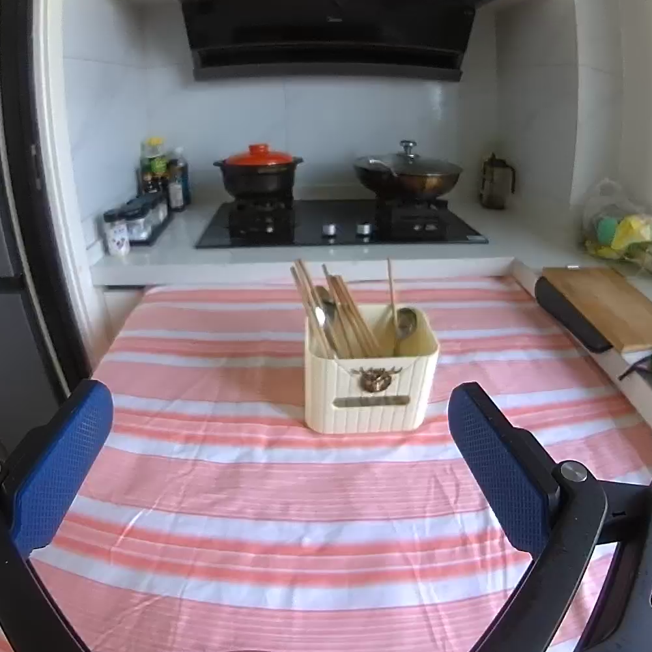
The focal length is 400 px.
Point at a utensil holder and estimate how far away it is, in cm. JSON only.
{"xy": [352, 395], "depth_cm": 45.6}
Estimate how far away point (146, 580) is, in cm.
29.2
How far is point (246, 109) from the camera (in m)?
1.28
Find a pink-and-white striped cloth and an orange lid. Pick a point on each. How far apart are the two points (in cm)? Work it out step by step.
Pink-and-white striped cloth: pixel (217, 524), depth: about 36.4 cm
Orange lid: pixel (261, 154), depth: about 106.1 cm
Offset in the image plane: about 58.3 cm
Depth offset = 106.1 - 36.4 = 69.7 cm
Total distance = sqrt(offset in the image plane^2 + depth offset^2) = sqrt(58.3^2 + 69.7^2) = 90.9 cm
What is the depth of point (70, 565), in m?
0.29
